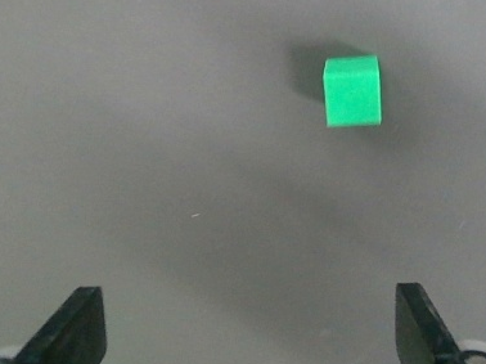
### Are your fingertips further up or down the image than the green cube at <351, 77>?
down

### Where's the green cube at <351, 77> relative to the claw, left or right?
right

